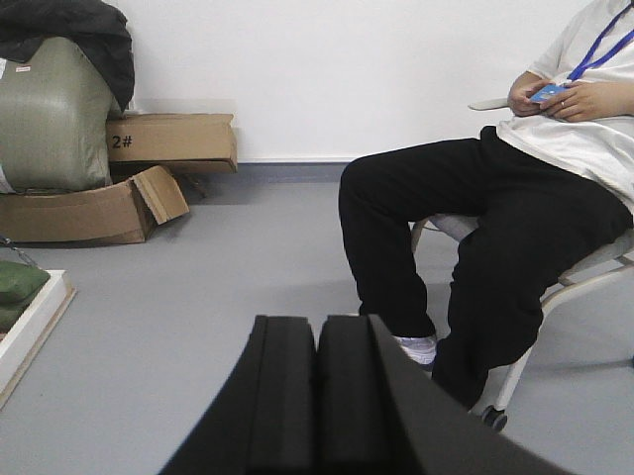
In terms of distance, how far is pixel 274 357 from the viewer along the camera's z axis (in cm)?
9.8

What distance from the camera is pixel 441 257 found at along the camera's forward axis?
70.13 inches

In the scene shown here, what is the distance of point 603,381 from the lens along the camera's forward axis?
4.172 ft

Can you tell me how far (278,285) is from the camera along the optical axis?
1.65 metres

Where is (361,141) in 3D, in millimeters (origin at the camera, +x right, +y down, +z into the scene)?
(212, -379, 2262)

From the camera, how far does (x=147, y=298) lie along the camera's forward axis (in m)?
1.59

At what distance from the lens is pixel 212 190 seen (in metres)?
2.29

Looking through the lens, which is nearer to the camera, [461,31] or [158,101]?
[461,31]

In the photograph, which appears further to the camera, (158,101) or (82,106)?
(158,101)

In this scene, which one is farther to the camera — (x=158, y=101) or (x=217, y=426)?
(x=158, y=101)

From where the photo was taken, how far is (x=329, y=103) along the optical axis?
2.17 metres

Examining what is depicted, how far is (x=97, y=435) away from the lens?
113.9 cm

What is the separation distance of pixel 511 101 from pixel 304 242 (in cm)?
94.4

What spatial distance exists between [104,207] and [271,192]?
0.76 metres

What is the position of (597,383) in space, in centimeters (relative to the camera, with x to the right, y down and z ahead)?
(72.5, 41.2, 126.8)

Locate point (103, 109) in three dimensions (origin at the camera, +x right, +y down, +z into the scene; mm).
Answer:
(-793, -428, 1857)

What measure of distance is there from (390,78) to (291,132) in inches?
19.49

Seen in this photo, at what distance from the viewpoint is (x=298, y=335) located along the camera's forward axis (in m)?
0.11

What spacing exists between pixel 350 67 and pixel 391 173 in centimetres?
103.5

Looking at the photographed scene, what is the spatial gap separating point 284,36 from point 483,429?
6.894 feet

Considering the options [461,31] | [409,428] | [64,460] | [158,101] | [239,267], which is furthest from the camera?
[158,101]

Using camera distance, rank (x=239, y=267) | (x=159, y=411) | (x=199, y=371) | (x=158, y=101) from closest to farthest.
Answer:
(x=159, y=411)
(x=199, y=371)
(x=239, y=267)
(x=158, y=101)

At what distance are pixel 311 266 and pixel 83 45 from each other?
1168 mm
